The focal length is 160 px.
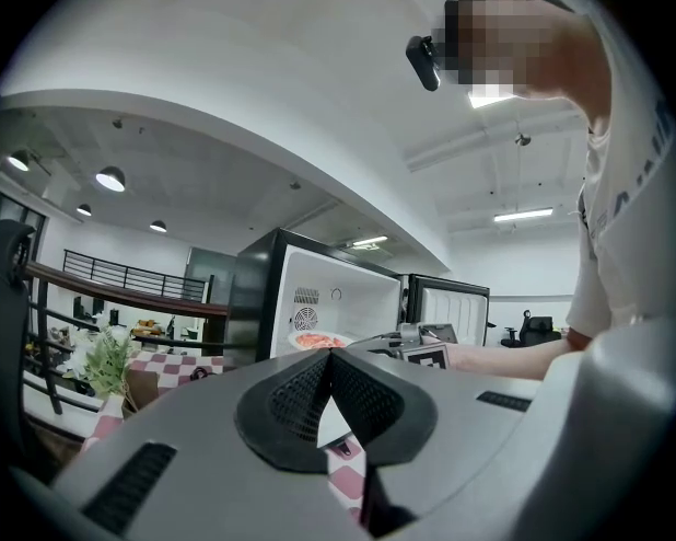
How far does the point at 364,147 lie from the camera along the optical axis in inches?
68.23

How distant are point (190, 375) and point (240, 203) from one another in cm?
375.7

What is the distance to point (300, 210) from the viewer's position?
365.9cm

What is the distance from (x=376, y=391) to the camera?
67 millimetres

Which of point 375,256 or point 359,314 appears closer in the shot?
point 359,314

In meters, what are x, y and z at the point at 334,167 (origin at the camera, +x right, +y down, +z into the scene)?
(-0.027, -0.947, 1.367)

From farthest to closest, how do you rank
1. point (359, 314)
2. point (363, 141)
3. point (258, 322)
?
point (363, 141) > point (359, 314) > point (258, 322)

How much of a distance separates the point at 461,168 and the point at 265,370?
3.607 m

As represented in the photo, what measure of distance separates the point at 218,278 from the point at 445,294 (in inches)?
235.81

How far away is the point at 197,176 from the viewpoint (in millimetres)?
2235

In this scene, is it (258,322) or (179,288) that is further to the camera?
(179,288)

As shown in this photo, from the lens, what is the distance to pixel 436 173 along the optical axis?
2528 mm

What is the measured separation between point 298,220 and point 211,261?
10.677 ft

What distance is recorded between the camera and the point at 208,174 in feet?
7.371

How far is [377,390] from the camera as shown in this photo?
0.218 feet

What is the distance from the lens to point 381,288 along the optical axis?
518 mm

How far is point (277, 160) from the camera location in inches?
44.59

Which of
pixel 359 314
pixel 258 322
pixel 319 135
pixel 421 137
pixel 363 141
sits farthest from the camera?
pixel 421 137

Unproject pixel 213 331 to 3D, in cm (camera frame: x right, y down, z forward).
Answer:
(-253.8, 126.7, 279.2)

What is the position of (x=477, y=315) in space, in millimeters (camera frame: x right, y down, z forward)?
(531, 173, 519)

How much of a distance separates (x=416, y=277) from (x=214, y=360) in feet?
2.917

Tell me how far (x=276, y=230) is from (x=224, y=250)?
5.881m
